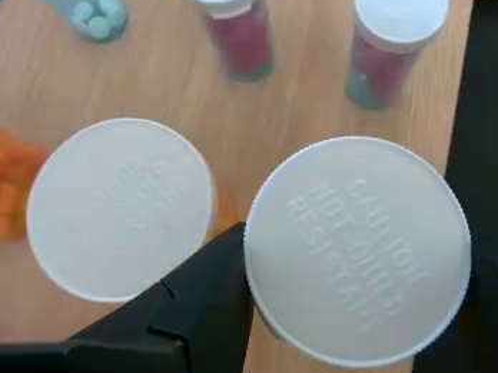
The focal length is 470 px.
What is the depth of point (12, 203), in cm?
16.9
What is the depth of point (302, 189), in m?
0.09
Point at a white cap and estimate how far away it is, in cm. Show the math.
Position in the image: (357, 235)
Endpoints: (357, 137), (357, 366)
Span in the image = 366 - 137 = 229 px
Physical span: about 4.3 cm
Depth = focal length * physical span / span in the image = 470 * 4.3 / 229 = 8.8 cm
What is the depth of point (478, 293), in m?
0.09
